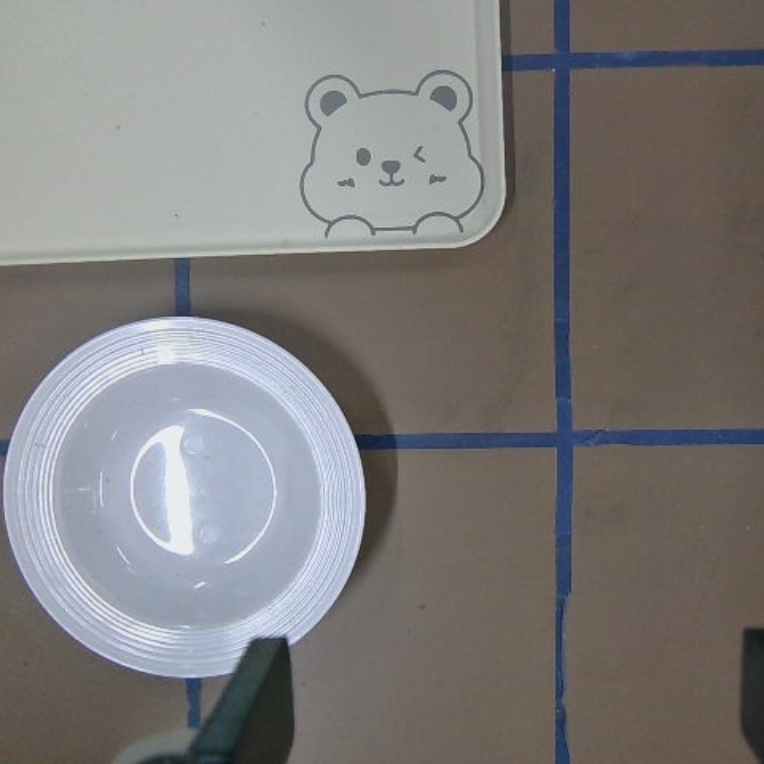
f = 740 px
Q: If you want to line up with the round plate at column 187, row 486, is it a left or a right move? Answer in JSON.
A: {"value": "left"}
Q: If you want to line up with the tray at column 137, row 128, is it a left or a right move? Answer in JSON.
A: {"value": "left"}
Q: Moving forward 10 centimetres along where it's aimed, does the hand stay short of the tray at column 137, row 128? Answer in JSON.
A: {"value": true}
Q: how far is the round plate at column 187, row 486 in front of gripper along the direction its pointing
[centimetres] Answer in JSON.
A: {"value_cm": 31.1}
